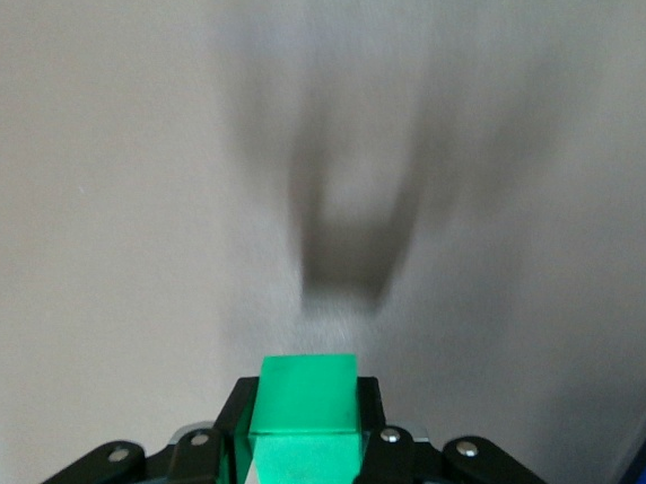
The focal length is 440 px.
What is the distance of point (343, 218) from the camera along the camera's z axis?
191mm

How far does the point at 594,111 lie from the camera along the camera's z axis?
0.527ft

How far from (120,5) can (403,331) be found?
0.597 ft

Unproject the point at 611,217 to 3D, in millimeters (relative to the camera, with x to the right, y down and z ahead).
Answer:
(119, -10, 176)

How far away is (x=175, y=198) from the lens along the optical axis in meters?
0.196

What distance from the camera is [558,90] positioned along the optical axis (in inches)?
6.28

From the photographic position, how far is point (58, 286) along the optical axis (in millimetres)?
223

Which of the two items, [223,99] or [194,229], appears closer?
[223,99]

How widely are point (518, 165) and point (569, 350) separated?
9.6 cm

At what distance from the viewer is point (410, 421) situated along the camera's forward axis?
23.3 cm

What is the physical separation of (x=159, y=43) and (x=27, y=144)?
0.257 ft

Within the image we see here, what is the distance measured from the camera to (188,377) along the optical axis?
0.238 metres

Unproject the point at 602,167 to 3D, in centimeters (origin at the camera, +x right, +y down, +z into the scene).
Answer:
(11.1, -3.0, 16.9)

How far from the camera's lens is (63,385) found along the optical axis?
25.1 cm

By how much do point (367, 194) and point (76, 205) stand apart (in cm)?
13.4

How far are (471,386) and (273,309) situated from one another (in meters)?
0.107

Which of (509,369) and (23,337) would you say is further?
(23,337)

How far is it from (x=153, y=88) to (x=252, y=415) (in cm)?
13.2

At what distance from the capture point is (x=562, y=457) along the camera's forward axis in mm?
230

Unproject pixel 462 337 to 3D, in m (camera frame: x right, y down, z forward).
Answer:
(0.067, 0.046, 0.208)

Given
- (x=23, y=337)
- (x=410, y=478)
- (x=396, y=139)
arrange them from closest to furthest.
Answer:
1. (x=410, y=478)
2. (x=396, y=139)
3. (x=23, y=337)

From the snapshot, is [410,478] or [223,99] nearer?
[410,478]

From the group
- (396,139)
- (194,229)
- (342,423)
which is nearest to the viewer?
(342,423)
